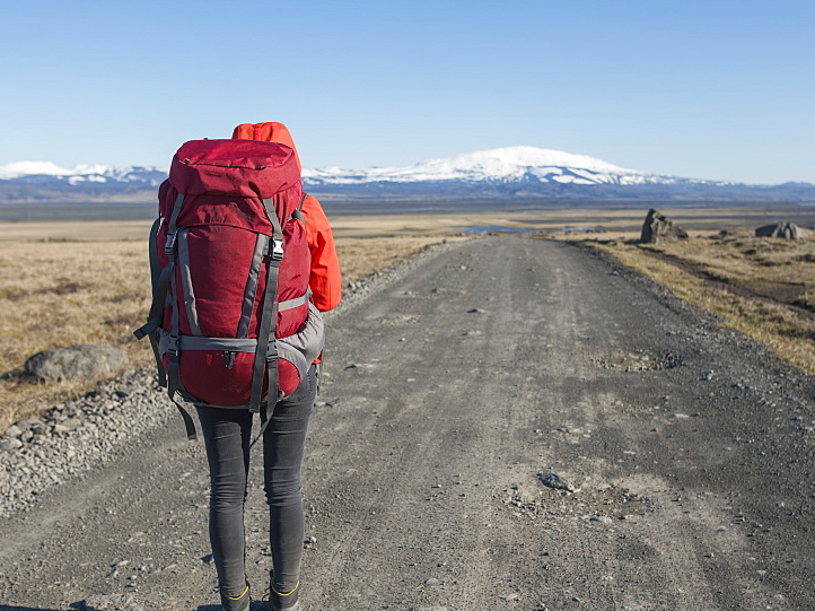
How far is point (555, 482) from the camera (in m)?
5.211
